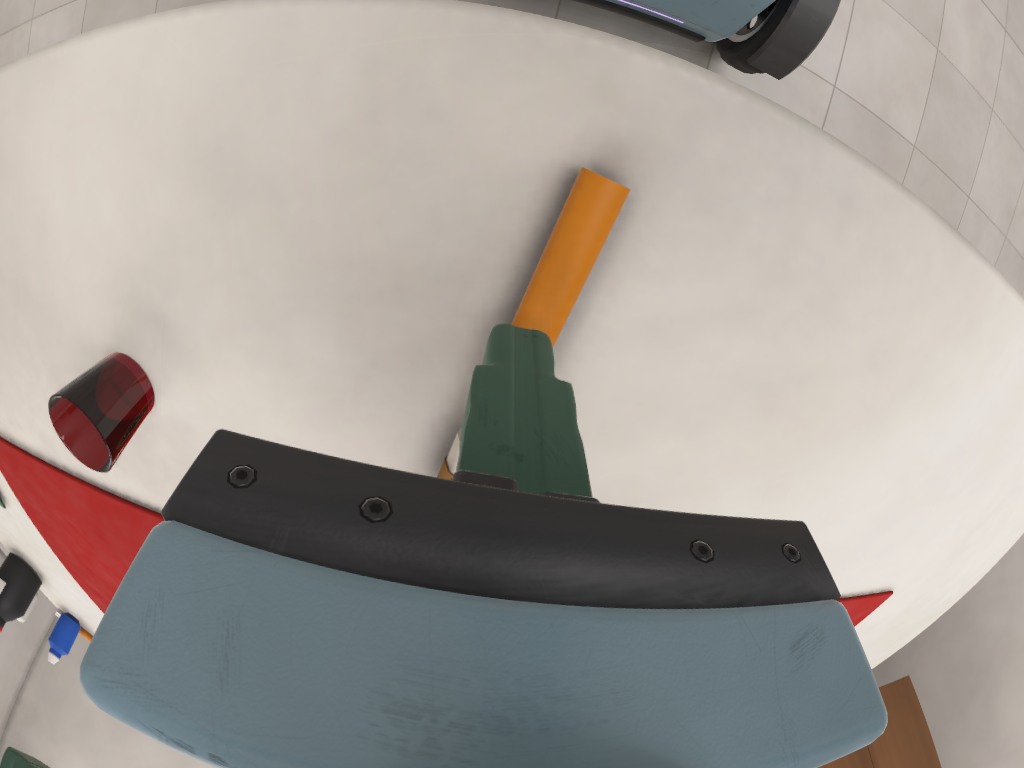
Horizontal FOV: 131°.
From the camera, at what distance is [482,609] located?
0.159 ft

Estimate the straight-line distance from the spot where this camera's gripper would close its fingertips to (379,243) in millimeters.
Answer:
76

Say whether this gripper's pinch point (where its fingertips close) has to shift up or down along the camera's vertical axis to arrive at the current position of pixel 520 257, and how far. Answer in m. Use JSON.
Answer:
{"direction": "up", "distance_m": 0.040}

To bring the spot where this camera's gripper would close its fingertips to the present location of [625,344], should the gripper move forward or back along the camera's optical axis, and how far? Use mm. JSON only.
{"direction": "forward", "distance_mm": 46}

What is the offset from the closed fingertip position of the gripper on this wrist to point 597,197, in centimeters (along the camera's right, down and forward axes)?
(2.8, -5.4, -0.8)

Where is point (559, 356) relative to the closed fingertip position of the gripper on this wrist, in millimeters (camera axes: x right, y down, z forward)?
(20, -2, 49)

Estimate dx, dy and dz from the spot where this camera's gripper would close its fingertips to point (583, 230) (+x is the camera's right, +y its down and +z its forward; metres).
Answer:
(0.024, -0.043, -0.002)

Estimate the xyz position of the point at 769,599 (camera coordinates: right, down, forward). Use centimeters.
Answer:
(4.1, 3.4, 5.7)

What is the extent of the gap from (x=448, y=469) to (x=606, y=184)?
146mm

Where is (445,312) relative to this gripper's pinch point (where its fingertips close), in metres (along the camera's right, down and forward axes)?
(-0.030, -0.020, 0.038)

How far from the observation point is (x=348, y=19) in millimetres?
121

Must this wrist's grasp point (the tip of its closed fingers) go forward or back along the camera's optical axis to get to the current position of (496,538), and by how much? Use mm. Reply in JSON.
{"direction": "back", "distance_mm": 93}

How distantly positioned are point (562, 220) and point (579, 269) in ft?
0.063

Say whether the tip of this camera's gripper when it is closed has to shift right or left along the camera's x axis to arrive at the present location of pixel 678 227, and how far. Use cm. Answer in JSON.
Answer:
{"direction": "right", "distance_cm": 6.7}

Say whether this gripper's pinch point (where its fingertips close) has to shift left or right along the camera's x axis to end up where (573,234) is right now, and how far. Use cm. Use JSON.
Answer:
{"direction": "right", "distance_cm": 2.1}

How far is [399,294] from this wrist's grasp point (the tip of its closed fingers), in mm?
66

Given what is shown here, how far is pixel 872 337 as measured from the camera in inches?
7.53

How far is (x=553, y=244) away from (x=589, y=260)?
0.014m

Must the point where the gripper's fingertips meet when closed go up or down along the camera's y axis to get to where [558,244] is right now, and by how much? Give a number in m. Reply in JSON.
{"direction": "up", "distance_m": 0.040}

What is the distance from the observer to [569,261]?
157 mm
